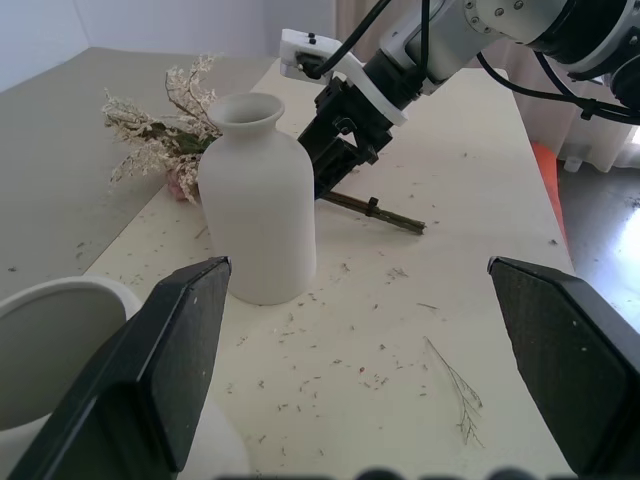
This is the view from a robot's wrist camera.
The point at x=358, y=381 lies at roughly 9.9 in from the camera.
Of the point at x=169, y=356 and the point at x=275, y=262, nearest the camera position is the point at x=169, y=356.
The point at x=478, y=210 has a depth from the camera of 14.8 in.
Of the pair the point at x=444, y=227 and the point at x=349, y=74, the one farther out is the point at x=444, y=227.
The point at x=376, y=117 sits 12.3 in from the camera.
